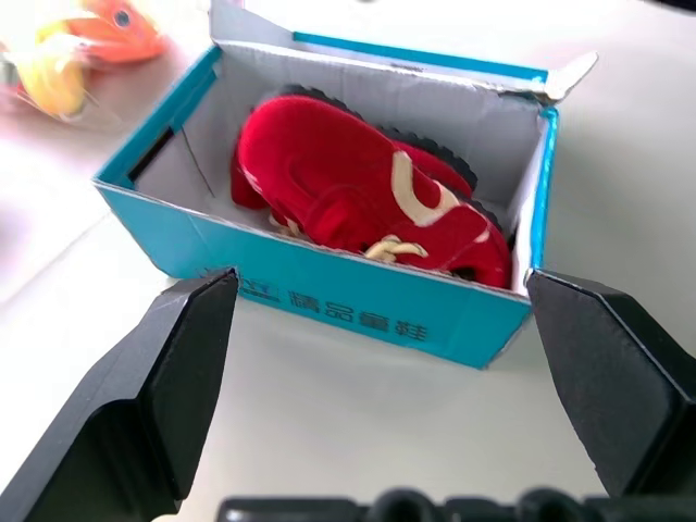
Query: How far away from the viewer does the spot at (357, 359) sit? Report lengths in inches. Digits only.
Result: 10.0
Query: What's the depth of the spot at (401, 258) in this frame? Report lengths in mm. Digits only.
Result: 216
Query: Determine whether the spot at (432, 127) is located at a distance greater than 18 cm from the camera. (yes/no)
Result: yes
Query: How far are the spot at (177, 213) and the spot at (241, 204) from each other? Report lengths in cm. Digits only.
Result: 9.4
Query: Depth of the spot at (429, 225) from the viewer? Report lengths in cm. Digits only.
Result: 21.9
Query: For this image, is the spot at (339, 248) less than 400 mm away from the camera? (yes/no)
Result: yes
